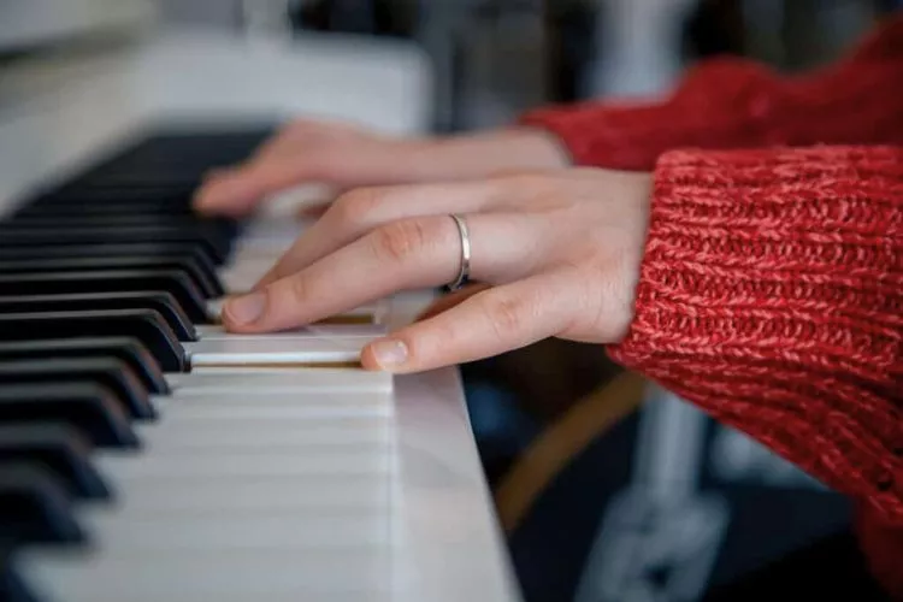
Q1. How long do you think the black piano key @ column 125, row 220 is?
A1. It's about 7.1 cm long.

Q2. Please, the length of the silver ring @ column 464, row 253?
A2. Estimated 1.8 cm.

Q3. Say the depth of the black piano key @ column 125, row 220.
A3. Somewhere near 50.0 cm.

